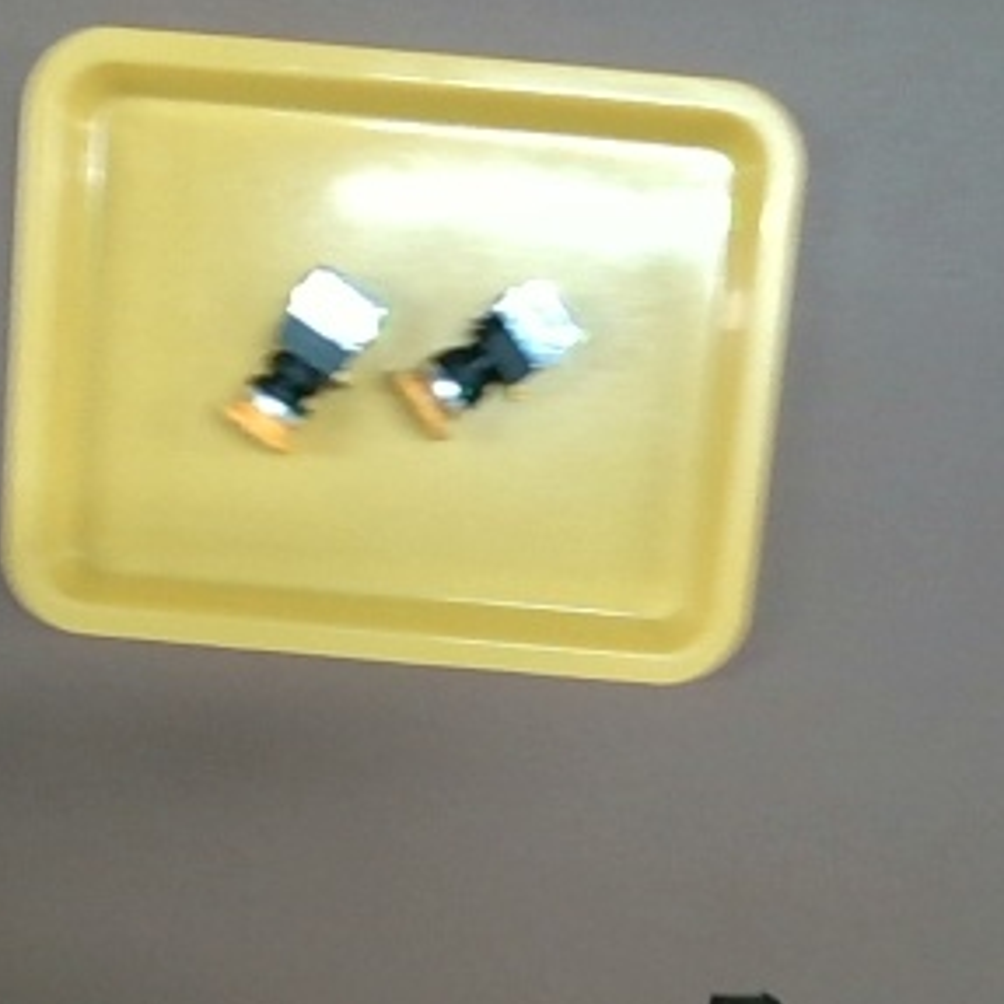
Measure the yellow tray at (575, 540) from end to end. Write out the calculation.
Actual size ≈ 33.4 cm
Opposite edges: (15, 322), (775, 389)
Size in pixels = √((775 − 15)² + (389 − 322)²) = 763 px
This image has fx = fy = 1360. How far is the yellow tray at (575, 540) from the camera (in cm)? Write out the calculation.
Depth = focal length × actual size / size in pixels = 1360 × 33.4 / 763 = 59.5 cm
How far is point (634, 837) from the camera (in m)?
0.646
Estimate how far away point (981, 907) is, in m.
0.646
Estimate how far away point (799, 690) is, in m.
0.634
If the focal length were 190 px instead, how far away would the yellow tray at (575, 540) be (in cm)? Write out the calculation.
Depth = focal length × actual size / size in pixels = 190 × 33.4 / 763 = 8.3 cm
